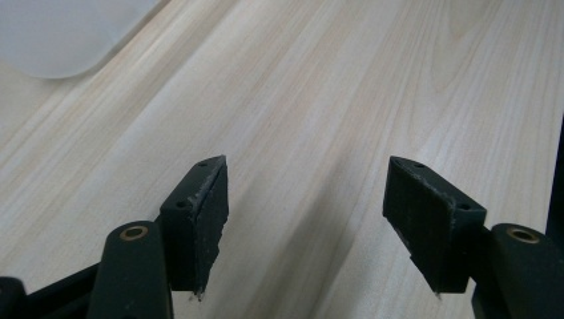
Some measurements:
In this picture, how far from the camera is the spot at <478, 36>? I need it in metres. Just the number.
0.171
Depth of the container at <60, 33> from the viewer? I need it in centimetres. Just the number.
13.5
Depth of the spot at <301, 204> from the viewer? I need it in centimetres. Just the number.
12.7
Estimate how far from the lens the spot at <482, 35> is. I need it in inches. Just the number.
6.8
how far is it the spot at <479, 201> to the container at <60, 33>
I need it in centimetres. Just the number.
21.4
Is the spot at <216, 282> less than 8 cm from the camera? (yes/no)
no
